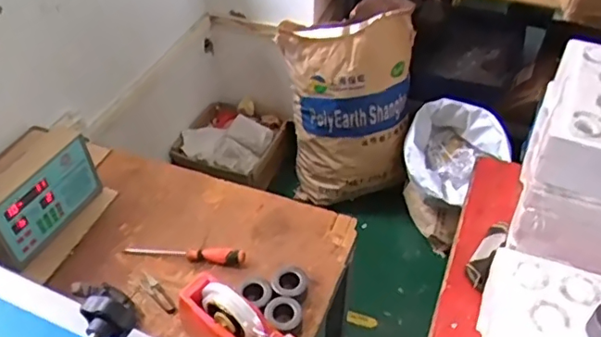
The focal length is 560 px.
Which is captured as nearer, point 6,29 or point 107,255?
point 107,255

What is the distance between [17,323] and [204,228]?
407 mm

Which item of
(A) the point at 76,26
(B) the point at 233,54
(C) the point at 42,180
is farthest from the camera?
(B) the point at 233,54

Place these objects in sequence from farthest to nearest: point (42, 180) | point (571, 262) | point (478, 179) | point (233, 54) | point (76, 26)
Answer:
point (233, 54)
point (76, 26)
point (478, 179)
point (42, 180)
point (571, 262)

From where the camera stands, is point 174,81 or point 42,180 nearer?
point 42,180

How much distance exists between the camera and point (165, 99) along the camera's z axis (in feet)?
6.471

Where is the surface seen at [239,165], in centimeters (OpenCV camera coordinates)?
(-20.0, -1.1, 184.3)

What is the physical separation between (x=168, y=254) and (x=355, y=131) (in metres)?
0.839

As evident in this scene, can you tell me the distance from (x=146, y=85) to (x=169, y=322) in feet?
3.798

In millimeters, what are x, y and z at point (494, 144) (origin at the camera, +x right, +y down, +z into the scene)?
(591, -72, 1692)

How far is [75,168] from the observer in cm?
104.6

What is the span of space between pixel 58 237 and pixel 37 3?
51.5 centimetres

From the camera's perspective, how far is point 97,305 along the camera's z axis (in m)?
0.635

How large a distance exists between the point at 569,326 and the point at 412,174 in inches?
36.27

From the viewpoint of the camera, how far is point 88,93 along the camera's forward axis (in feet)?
4.630

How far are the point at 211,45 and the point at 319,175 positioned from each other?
58.1 cm

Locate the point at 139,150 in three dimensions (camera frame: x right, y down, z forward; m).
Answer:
(-0.576, -0.065, 2.017)

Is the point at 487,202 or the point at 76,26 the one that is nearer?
the point at 487,202

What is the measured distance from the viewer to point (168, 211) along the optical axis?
3.622 feet

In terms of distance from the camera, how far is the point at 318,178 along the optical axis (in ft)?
6.012

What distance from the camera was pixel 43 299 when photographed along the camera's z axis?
2.359 feet

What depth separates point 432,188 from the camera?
5.337ft

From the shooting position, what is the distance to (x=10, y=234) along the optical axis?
945 mm
